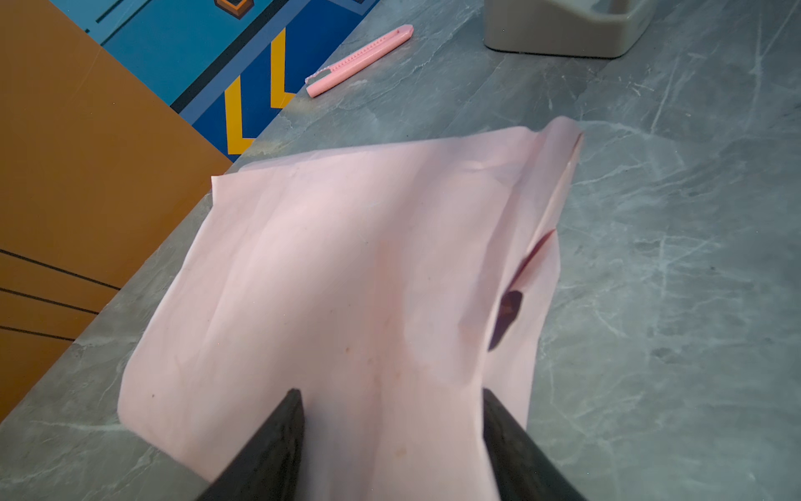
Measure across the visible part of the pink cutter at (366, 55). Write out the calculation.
True span ≈ 14.0 cm
Edges: (306, 89), (413, 31)
Span in pixels = √((413 − 306)² + (89 − 31)²) = 122 px
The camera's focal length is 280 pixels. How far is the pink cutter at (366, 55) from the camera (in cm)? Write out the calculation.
Distance = focal length × true span / span in pixels = 280 × 14.0 / 122 = 32.1 cm
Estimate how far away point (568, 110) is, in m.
0.203
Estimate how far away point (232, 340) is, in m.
0.127
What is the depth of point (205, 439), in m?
0.109
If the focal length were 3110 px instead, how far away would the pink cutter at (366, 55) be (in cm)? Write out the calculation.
Distance = focal length × true span / span in pixels = 3110 × 14.0 / 122 = 356.9 cm
